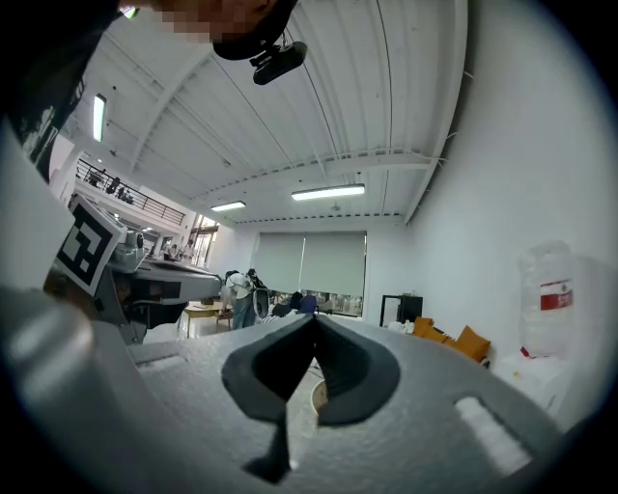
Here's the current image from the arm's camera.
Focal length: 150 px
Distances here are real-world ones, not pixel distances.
Prompt: Determine the distance from the point at (x=297, y=282) to the point at (x=319, y=248).
Response: It comes to 1.25 m.

Prompt: I need the actual distance from the point at (x=320, y=223) to the point at (x=299, y=265), not the on-screen one.
Response: approx 1.47 m

Prompt: So how far away from us is the point at (x=320, y=223) in this picture?
Response: Approximately 4.39 m.

